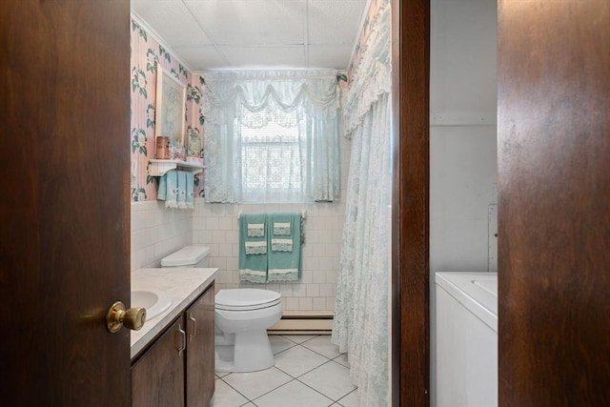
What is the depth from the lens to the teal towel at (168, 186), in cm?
233.0
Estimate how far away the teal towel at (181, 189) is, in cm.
244.7
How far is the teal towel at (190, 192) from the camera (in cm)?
256.8
